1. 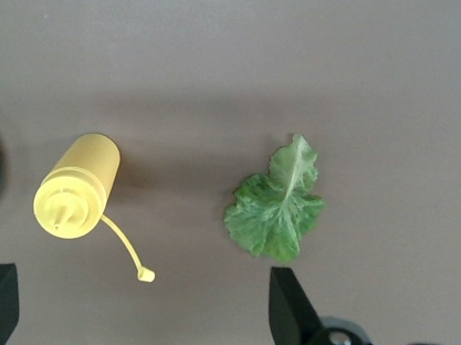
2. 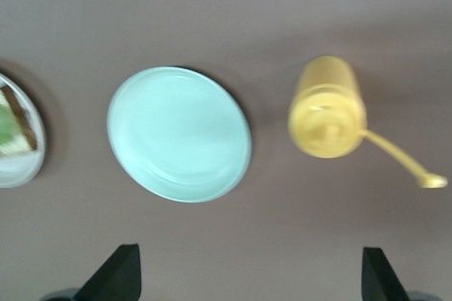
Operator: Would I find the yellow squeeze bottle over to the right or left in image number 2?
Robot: Right.
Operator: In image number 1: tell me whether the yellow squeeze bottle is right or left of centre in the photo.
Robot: Left.
